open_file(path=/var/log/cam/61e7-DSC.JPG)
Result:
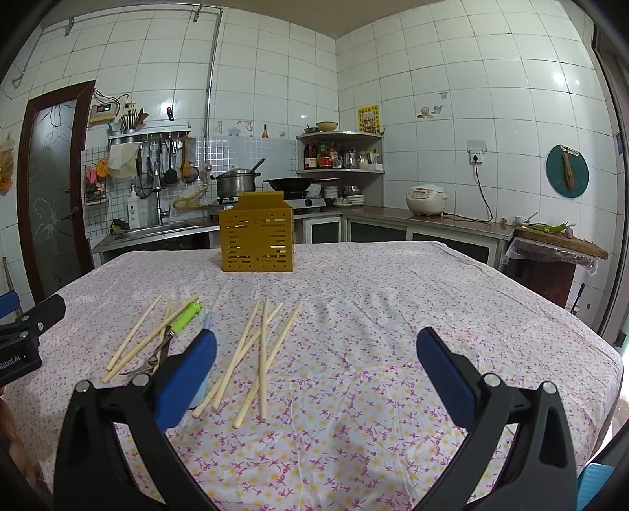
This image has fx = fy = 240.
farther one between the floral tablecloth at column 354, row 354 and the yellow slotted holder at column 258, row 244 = The yellow slotted holder
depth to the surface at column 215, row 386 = 18.7 cm
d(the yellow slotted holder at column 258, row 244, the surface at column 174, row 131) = 135.5 cm
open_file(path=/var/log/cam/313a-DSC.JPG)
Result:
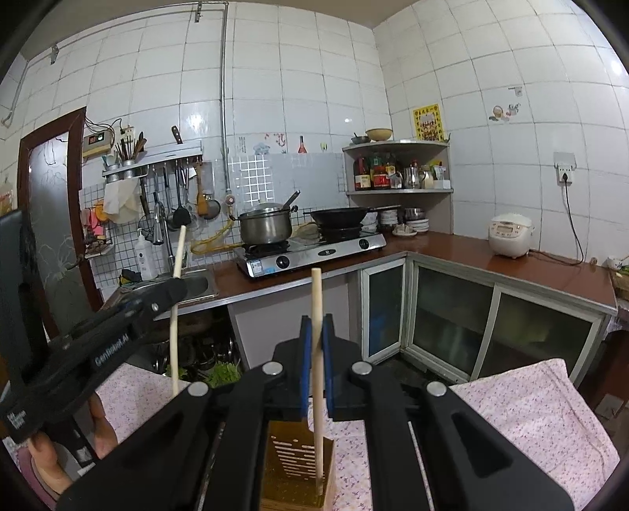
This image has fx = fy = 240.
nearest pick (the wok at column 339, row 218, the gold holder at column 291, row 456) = The gold holder
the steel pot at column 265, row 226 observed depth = 103.3 cm
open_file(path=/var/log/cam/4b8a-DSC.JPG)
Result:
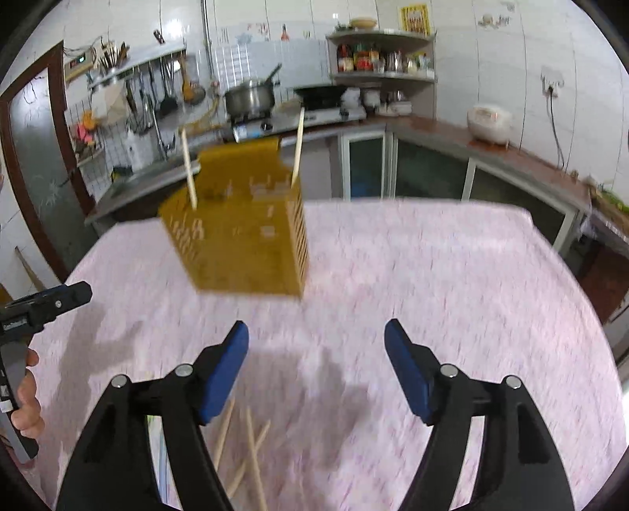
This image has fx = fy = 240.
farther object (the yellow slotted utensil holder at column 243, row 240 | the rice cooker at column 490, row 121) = The rice cooker
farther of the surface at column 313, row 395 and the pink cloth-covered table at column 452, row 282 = The pink cloth-covered table at column 452, row 282
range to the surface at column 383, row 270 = 30.6 cm
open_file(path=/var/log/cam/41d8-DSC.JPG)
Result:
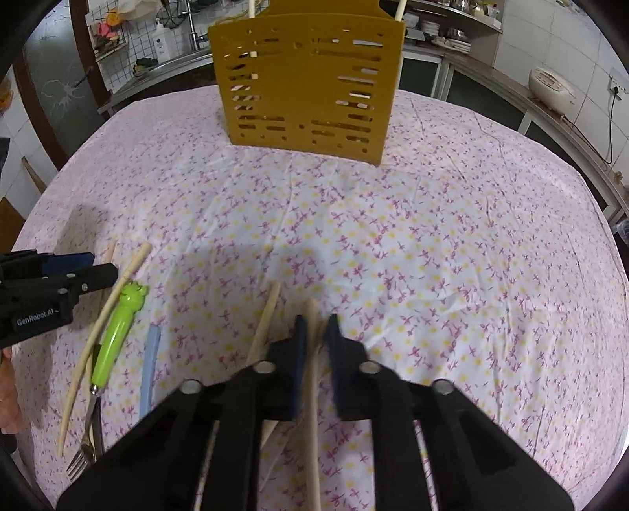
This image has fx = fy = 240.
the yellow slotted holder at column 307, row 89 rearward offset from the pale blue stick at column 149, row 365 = 4.5 cm
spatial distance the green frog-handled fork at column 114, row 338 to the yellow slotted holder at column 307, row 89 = 22.6 cm
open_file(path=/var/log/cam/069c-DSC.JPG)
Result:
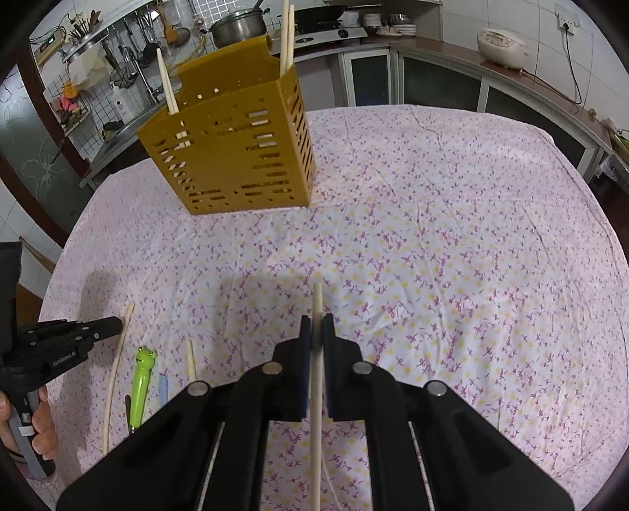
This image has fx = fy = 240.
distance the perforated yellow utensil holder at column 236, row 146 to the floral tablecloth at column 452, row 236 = 20.5 cm
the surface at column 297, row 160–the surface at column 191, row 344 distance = 18.3 cm
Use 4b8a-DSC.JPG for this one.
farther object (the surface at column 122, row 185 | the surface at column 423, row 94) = The surface at column 423, row 94
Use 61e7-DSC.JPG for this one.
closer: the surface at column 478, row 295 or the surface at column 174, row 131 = The surface at column 478, row 295
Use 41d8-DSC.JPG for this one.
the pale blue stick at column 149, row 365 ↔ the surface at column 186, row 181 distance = 15.8 cm
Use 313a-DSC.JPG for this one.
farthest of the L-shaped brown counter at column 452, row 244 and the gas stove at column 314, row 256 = The L-shaped brown counter
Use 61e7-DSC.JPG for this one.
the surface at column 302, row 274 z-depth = 47.9 cm
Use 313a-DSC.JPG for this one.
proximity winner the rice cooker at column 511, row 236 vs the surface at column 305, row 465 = The surface at column 305, row 465
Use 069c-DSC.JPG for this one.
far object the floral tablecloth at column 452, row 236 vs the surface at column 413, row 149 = The surface at column 413, row 149
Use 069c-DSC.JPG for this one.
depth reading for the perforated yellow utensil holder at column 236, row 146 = 18.4 cm
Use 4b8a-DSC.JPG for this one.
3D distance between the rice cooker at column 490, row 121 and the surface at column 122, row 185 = 178.9 cm
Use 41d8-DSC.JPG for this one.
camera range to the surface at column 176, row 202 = 17.7 cm
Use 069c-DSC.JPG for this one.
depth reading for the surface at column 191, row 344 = 17.9 cm
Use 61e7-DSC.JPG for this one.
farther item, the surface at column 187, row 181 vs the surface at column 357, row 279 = The surface at column 187, row 181
